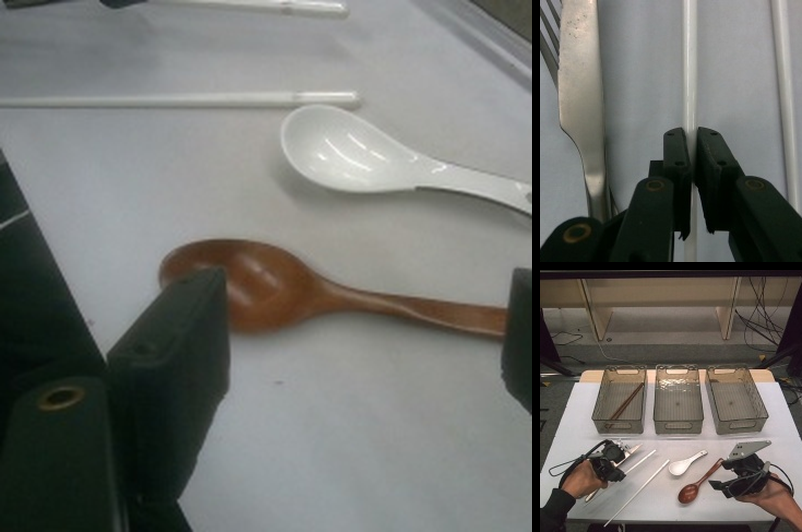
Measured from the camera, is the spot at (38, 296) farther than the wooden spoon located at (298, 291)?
Yes.
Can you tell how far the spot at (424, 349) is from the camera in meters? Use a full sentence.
The z-distance from the camera to the spot at (424, 349) is 0.190 m.
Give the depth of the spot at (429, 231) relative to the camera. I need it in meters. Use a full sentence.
The estimated depth of the spot at (429, 231) from the camera is 0.211 m.
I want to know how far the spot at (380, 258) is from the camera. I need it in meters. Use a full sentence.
The distance between the lens and the spot at (380, 258) is 0.211 m.
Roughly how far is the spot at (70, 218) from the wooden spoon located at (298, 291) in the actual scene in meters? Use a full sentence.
The Euclidean distance from the spot at (70, 218) to the wooden spoon located at (298, 291) measures 0.129 m.
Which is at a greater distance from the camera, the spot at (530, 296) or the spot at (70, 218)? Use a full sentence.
Of the spot at (530, 296) and the spot at (70, 218), the one sitting further away is the spot at (70, 218).
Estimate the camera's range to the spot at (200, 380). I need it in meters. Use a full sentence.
The camera is separated from the spot at (200, 380) by 0.083 m.
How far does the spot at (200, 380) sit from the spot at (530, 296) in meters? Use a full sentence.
The distance of the spot at (530, 296) from the spot at (200, 380) is about 0.062 m.
